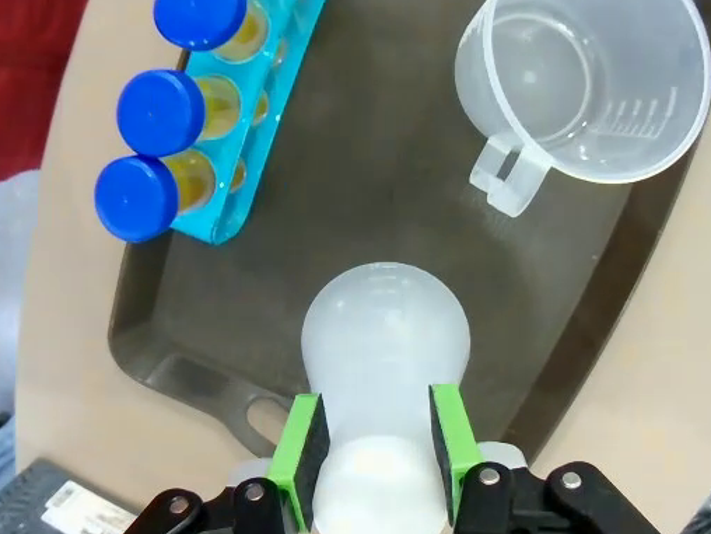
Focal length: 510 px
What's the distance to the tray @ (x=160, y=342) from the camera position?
approximately 323 mm
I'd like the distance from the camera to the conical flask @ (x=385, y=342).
approximately 189 mm
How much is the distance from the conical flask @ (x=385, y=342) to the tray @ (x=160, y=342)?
approximately 197 mm
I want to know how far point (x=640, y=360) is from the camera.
approximately 311 mm
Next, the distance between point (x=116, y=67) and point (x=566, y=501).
approximately 320 mm
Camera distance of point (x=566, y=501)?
approximately 90 mm
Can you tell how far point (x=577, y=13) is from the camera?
approximately 239 mm
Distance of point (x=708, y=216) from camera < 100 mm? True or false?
false
